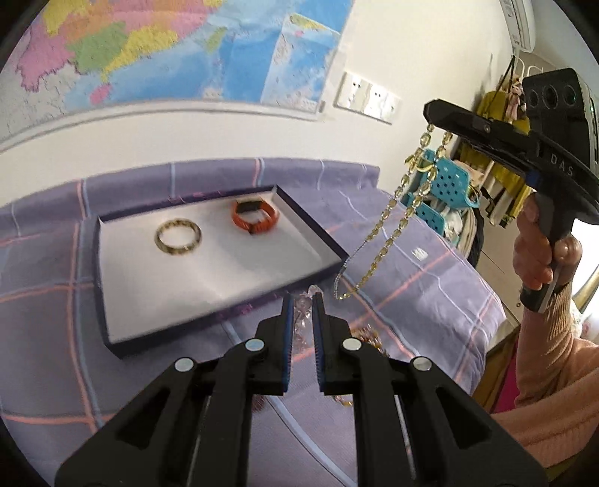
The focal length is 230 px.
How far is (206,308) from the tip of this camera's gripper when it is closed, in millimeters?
137

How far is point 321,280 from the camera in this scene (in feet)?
0.965

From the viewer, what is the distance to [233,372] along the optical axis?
0.206 feet

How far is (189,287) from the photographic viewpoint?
23.0cm

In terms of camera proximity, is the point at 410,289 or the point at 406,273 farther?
the point at 406,273

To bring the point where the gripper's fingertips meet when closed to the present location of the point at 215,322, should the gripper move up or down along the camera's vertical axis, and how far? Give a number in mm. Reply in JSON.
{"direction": "down", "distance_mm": 44}

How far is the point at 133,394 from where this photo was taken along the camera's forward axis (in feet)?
0.408

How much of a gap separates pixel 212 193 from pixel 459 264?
530 mm

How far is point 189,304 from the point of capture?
215mm

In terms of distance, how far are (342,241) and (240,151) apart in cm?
25.3

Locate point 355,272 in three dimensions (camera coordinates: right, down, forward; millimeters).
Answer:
(81, 44, 331)

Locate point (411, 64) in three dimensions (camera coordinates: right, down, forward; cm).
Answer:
(32.2, -51.6, 46.1)

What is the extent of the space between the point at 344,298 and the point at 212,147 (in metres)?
0.333

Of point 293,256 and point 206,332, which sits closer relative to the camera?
point 206,332

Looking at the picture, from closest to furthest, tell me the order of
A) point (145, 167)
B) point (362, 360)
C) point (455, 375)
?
point (362, 360)
point (455, 375)
point (145, 167)

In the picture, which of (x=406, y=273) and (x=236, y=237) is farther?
(x=406, y=273)

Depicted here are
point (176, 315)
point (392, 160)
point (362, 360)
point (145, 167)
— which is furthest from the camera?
point (392, 160)

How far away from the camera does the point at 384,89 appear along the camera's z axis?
483 millimetres

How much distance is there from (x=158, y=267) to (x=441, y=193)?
3.263 feet

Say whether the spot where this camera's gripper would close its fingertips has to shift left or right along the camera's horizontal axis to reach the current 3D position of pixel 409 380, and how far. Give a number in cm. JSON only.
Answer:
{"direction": "right", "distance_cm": 3.8}

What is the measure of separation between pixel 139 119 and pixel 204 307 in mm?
299

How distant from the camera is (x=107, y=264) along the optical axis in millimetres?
203

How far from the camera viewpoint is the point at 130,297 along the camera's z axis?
7.51 inches

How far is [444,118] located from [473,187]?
1.021m

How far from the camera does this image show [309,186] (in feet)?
1.763

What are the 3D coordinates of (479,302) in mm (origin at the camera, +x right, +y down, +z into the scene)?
(370, 124, 358)

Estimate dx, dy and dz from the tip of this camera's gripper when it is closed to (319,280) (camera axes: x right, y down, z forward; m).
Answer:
(0.024, 0.014, 0.159)
